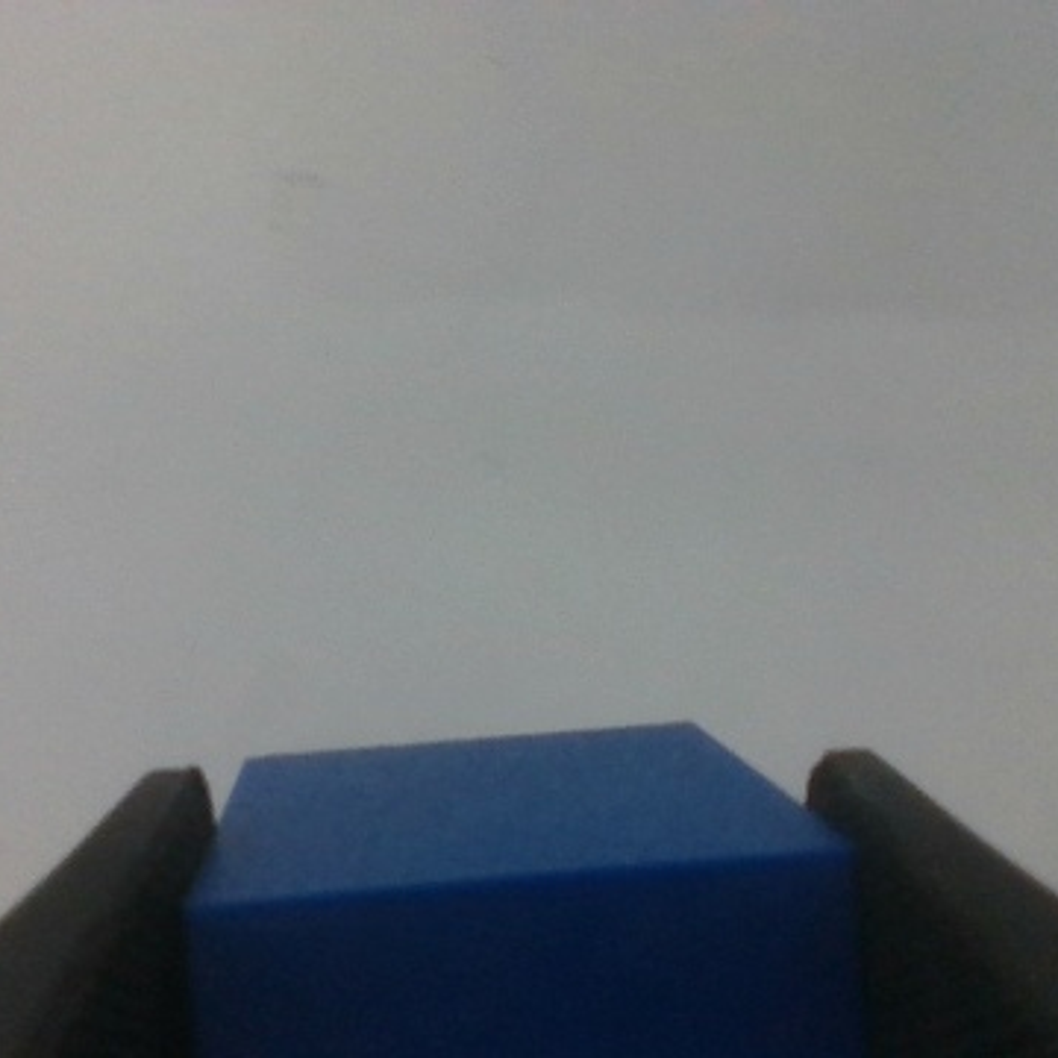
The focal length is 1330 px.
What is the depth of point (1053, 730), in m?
0.305
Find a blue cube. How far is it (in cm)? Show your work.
Location: (533, 894)
Endpoints: (195, 890), (850, 890)
Size in pixels = 850 - 195 = 655 px
Physical size ≈ 5.3 cm
Depth = focal length × physical size / size in pixels = 1330 × 5.3 / 655 = 10.8 cm
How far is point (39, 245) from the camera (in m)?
0.293
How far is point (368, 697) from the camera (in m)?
0.292
